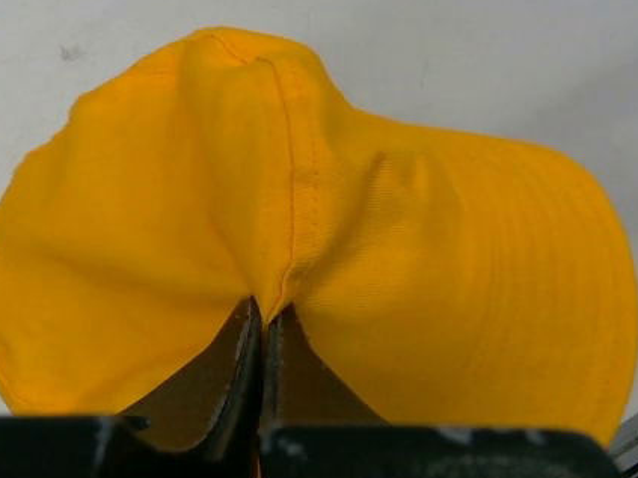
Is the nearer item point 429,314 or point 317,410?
point 317,410

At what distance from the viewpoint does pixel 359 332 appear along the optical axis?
0.506ft

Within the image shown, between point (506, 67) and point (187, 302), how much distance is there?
15.69 inches

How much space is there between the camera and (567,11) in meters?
0.493

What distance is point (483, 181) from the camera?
0.194 meters

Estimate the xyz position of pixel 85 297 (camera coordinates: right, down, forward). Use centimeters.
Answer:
(-7.0, 1.8, 17.3)

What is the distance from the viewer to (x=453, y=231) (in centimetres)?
17.3

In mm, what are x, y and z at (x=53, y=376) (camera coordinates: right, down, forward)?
(-80, 41, 174)

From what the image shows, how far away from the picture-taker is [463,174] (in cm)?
19.0

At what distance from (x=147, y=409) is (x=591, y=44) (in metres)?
0.511

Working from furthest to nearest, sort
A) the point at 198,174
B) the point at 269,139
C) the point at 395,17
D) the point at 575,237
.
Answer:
the point at 395,17, the point at 575,237, the point at 198,174, the point at 269,139

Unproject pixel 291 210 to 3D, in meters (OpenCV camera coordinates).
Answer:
(-0.006, -0.007, 0.137)

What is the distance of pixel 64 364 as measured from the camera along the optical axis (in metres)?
0.174

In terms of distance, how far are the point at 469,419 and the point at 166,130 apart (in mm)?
123

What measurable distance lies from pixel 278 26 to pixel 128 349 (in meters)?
0.360

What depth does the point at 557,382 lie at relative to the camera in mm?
177

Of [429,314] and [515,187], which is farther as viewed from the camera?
[515,187]

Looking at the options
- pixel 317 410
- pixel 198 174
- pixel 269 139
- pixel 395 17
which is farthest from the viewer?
pixel 395 17

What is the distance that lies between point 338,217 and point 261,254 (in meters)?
0.020

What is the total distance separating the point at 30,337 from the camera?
0.179 metres

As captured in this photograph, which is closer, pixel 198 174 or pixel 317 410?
pixel 317 410

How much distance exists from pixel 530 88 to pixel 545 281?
33.5 cm

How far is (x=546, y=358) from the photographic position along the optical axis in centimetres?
17.8
